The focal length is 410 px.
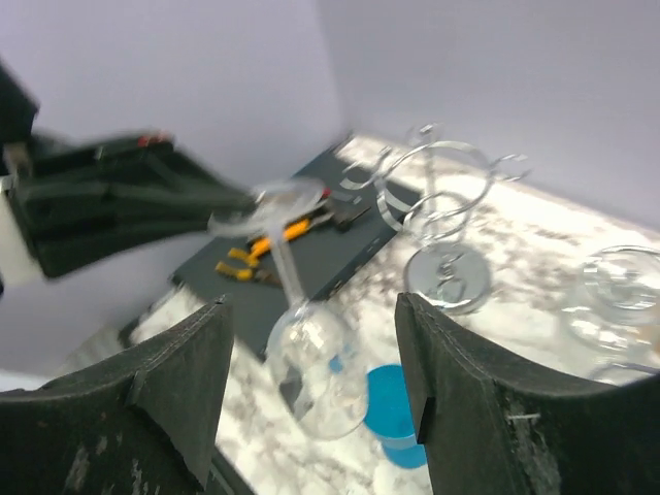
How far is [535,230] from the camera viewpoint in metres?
0.73

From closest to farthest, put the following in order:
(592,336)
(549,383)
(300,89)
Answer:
1. (549,383)
2. (592,336)
3. (300,89)

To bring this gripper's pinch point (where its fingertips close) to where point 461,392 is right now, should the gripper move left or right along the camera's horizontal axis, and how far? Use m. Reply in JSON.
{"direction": "right", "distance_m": 0.032}

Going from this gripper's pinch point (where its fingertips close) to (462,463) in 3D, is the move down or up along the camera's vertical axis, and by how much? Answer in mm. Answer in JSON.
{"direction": "down", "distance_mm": 24}

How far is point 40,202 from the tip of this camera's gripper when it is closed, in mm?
169

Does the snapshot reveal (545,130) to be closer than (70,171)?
No

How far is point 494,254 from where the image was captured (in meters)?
0.72

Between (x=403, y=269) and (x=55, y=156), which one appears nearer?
(x=55, y=156)

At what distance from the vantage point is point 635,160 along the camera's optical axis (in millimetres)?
625

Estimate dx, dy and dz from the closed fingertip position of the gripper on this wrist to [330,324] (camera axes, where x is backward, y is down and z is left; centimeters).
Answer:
(-12.3, 3.0, -0.4)

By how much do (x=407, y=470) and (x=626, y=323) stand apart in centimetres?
38.5

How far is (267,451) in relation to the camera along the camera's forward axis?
1.948 feet

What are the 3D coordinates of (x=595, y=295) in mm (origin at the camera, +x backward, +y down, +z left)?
(-626, 70, -411)

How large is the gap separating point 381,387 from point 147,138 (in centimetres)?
35.1

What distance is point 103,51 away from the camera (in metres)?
0.62

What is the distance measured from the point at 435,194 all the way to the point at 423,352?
0.71 m

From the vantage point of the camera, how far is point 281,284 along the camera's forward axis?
724 millimetres

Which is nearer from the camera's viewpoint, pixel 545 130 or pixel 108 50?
pixel 108 50

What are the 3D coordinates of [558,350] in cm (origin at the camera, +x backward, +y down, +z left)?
(-58.7, 14.6, -33.0)

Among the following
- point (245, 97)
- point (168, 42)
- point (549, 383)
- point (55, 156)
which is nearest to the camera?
point (549, 383)

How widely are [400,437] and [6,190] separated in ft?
1.28

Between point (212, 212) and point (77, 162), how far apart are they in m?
0.09

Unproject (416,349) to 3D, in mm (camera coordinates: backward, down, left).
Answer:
(-129, 31, -26)

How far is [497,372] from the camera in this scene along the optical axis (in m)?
0.08

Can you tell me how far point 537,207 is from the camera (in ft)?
2.51

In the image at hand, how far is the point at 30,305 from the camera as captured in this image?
2.302 feet

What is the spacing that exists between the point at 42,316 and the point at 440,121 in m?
0.86
